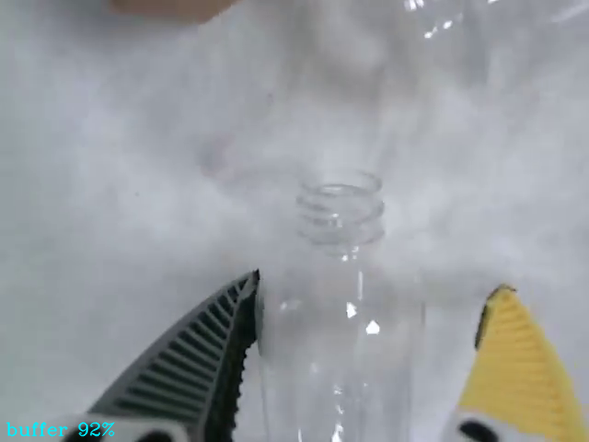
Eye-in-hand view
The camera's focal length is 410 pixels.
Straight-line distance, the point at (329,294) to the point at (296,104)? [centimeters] 6
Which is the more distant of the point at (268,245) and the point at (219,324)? point at (268,245)
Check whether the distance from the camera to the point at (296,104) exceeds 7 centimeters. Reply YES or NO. YES.
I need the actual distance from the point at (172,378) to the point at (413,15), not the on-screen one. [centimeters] 11
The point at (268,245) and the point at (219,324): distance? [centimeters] 3
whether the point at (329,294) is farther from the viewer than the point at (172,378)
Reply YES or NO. YES.
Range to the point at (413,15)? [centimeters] 11
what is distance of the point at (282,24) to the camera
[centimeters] 11
